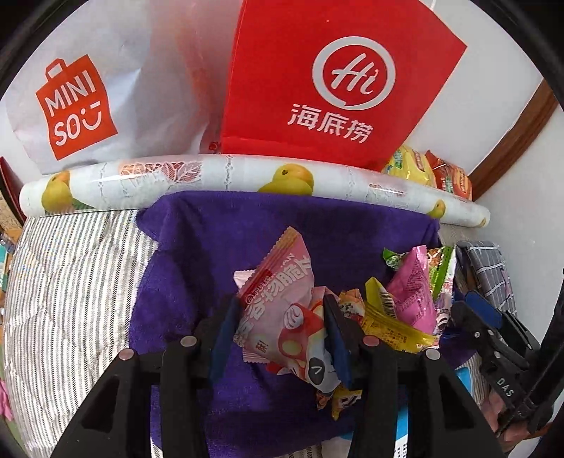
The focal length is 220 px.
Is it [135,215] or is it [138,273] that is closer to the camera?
[138,273]

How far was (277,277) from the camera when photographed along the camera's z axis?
0.11 m

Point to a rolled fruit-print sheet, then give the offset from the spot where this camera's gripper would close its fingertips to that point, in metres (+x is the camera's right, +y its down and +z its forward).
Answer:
(229, 180), offset (-0.042, -0.090, 0.047)

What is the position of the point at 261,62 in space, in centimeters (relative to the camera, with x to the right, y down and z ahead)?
(-1.4, -15.4, 13.4)

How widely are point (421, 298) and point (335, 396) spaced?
0.10 m

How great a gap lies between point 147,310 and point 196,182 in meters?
0.11

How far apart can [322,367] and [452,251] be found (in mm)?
184

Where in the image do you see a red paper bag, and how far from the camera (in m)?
(317, 78), 0.151 m

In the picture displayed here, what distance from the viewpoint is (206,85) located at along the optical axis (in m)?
0.17

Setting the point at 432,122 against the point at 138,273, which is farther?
the point at 432,122

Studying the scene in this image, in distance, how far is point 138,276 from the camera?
16.3 centimetres

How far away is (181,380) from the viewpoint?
0.05m

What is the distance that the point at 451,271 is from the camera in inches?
6.81

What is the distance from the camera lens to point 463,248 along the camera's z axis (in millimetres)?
279

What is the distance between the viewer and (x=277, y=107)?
0.18 metres

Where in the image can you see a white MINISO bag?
(81, 106)

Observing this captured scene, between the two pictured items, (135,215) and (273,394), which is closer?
(273,394)

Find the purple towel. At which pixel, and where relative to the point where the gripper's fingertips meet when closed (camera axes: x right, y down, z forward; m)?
(197, 275), offset (-0.063, -0.011, 0.030)

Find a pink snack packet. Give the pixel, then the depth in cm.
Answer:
(282, 307), 10.6 cm

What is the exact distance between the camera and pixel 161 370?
0.180ft

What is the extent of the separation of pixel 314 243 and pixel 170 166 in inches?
6.15

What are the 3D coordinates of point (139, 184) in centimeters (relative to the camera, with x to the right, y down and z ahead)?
(-12.0, -5.2, 15.5)
